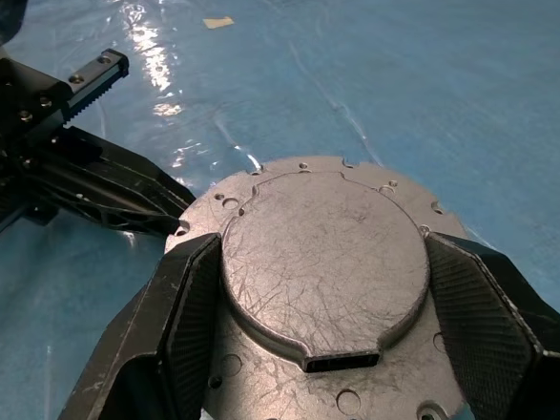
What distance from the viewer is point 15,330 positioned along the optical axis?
0.527ft

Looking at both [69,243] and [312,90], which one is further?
[312,90]

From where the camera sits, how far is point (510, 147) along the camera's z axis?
0.20 m

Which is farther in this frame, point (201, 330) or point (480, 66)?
point (480, 66)

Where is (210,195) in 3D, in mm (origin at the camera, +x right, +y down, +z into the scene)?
(-21, -5, 117)

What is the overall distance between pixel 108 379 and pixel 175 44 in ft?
1.12

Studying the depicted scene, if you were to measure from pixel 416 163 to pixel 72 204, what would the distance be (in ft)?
0.53

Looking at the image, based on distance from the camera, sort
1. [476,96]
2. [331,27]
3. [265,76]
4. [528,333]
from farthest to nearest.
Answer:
[331,27] > [265,76] > [476,96] > [528,333]

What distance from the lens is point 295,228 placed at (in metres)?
0.10

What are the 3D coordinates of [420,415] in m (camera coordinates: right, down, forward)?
(0.029, 0.043, 0.078)

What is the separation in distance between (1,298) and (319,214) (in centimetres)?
16.1

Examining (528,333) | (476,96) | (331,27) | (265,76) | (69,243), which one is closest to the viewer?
(528,333)

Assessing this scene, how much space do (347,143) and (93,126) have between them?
172mm

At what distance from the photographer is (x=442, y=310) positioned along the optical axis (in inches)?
3.54

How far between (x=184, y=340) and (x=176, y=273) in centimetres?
1.5

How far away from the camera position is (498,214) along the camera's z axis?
0.17m

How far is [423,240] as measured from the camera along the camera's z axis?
0.10 metres

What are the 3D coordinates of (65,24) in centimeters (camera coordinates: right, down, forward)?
(-24.2, -20.9, 41.8)

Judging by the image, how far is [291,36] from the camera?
32.2cm

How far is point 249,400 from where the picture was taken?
7.7 cm

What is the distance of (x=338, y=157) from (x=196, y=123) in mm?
141

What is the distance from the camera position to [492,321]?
0.230 ft

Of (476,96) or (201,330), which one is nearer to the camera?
(201,330)
